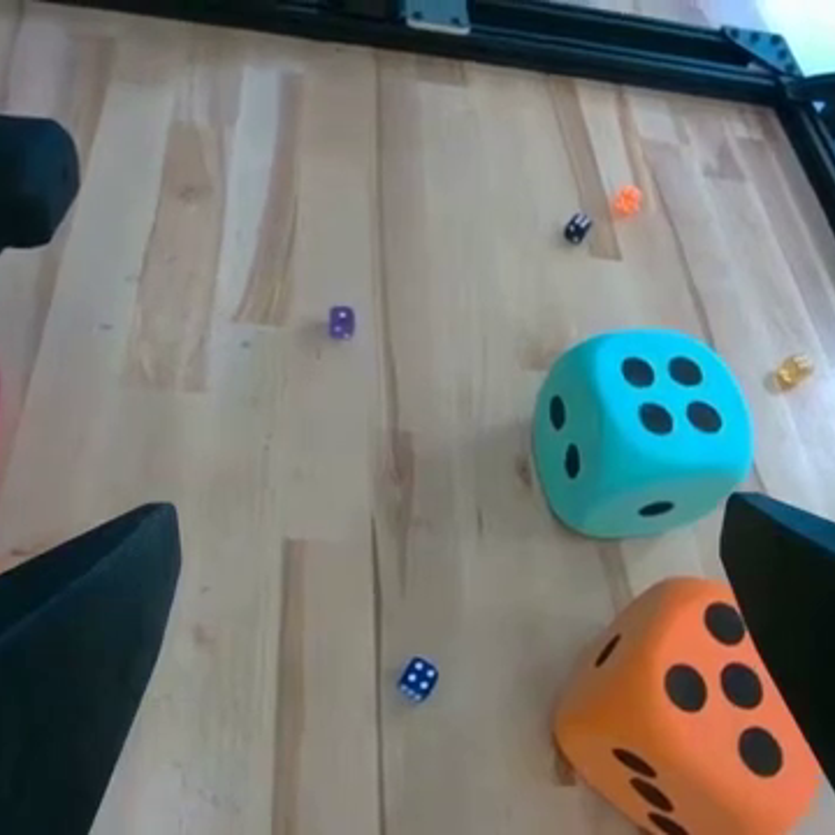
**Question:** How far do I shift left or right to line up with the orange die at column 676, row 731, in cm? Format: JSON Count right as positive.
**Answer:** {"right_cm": 8.8}

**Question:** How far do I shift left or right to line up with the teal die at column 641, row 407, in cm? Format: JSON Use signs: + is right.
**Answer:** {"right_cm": 9.9}

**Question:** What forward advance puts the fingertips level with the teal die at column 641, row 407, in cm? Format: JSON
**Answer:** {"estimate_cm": 22.7}

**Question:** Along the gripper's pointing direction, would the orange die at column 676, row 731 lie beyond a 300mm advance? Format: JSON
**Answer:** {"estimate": false}

